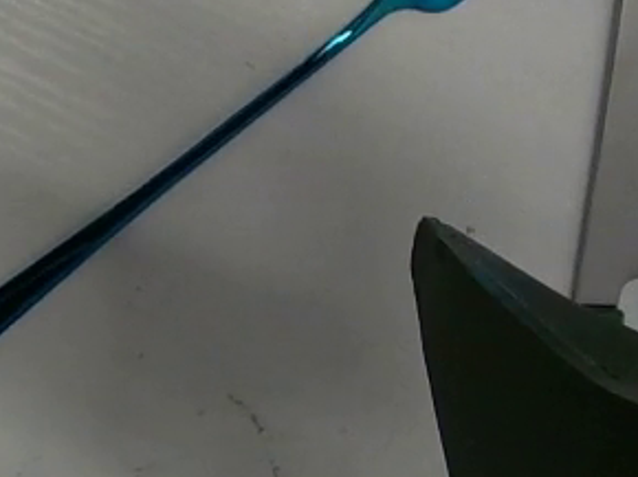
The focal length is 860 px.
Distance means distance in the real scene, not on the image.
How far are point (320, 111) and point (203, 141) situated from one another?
1.22 inches

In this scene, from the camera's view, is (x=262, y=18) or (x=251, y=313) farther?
(x=251, y=313)

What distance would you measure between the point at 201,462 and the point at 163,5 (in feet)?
0.438

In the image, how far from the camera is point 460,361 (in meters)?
0.128

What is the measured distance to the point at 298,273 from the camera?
0.781 ft

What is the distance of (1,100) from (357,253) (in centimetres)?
10.3

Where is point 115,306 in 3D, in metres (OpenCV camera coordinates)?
(-0.057, 0.019, 0.238)

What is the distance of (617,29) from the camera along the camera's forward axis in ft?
0.720

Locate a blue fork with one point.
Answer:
(287, 89)

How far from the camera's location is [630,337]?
0.321ft

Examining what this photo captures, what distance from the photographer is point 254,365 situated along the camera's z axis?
0.247 m

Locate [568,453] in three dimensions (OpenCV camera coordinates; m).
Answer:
(0.025, 0.021, 0.092)

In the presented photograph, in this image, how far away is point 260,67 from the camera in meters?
0.216

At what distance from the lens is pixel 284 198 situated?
0.230 metres

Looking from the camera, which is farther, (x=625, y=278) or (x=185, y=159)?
(x=625, y=278)

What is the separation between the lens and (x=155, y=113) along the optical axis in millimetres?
218

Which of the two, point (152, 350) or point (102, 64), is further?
point (152, 350)

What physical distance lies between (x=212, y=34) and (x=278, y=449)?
12.2 cm
